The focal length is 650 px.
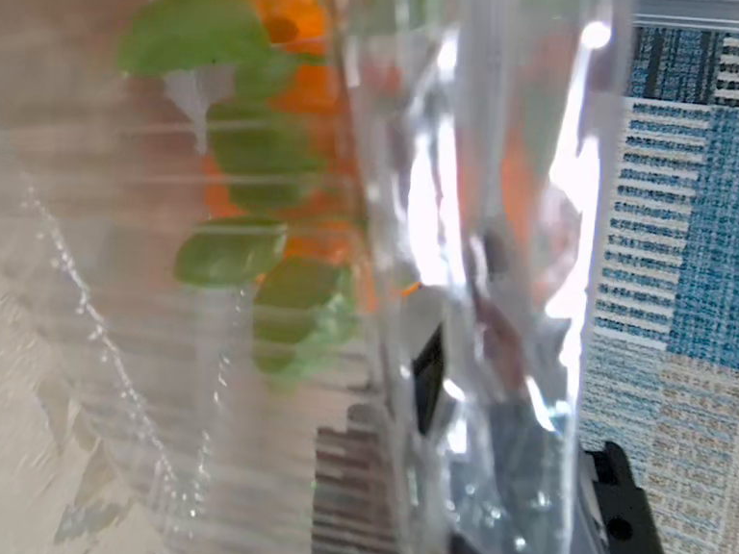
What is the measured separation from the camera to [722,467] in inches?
26.83

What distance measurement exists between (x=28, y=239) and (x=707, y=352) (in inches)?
26.31

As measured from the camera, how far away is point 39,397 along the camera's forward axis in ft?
0.452

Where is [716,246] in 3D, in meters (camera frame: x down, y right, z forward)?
(-0.032, 0.300, 0.677)

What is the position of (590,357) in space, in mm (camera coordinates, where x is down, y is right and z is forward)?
(66, 199, 700)

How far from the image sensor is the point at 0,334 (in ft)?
0.391

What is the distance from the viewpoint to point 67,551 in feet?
0.541

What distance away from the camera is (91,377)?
0.154 m

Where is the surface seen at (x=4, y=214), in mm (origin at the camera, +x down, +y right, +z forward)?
(-11, -70, 112)

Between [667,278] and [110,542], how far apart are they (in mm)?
607

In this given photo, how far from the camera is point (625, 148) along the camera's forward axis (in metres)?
0.688

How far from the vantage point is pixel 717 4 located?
0.650 metres

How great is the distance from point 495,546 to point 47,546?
104 millimetres

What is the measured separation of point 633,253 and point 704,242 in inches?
2.21

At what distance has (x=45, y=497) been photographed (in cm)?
14.9

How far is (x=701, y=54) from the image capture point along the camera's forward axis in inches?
26.50
